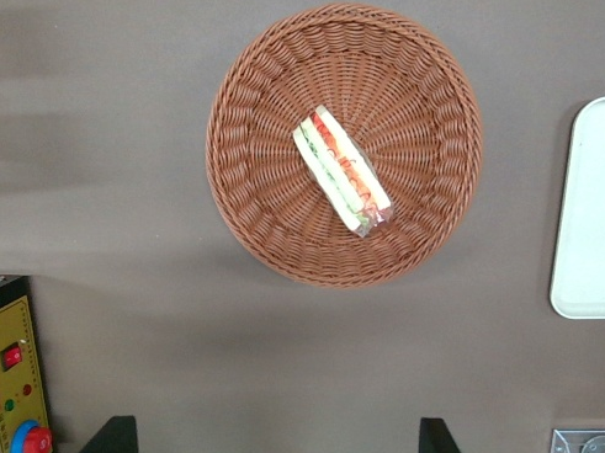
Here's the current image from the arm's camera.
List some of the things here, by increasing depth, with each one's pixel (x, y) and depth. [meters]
wrapped sandwich: [348, 177], 0.469 m
round wicker basket: [403, 97], 0.528 m

